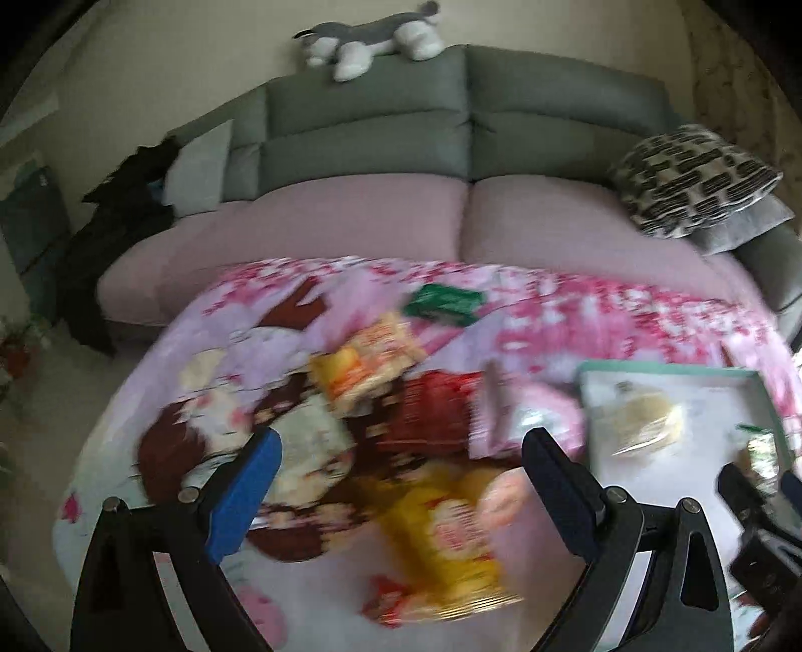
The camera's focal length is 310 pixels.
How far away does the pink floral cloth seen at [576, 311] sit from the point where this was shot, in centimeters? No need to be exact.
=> The camera sees the pink floral cloth seen at [576, 311] at a depth of 31 centimeters.
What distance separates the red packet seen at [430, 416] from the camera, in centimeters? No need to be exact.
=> The range from the camera to the red packet seen at [430, 416] is 20 centimeters.
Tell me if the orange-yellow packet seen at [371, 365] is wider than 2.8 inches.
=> no
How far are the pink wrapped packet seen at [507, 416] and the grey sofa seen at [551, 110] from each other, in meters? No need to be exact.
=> The grey sofa seen at [551, 110] lies at a distance from the pink wrapped packet seen at [507, 416] of about 1.00 meters.
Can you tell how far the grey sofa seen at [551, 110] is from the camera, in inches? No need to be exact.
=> The distance from the camera to the grey sofa seen at [551, 110] is 26 inches.
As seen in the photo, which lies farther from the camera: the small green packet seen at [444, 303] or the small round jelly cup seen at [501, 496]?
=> Between the small green packet seen at [444, 303] and the small round jelly cup seen at [501, 496], the object deeper in the scene is the small green packet.
